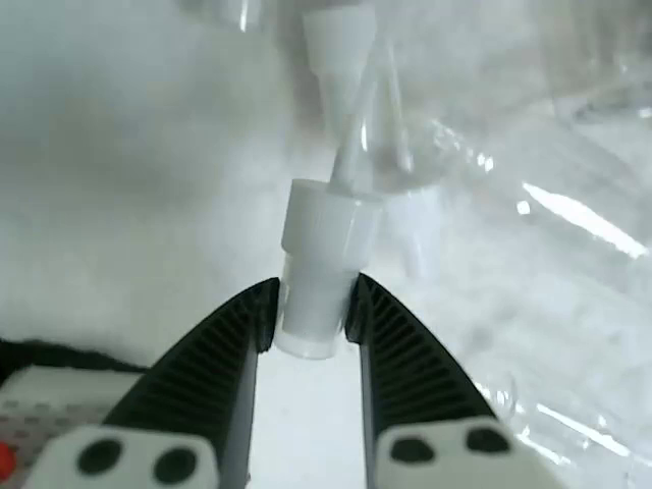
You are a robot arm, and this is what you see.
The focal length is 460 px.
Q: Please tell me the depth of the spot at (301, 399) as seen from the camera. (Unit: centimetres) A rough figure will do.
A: About 22 cm.
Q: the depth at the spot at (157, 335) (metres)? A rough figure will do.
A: About 0.19 m.
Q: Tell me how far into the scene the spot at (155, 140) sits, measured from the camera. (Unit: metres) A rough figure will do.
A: About 0.17 m.
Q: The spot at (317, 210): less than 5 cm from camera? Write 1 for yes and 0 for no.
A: 0
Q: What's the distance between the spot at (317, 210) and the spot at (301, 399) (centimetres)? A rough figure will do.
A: About 12 cm.
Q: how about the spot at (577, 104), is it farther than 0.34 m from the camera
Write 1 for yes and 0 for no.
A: 0
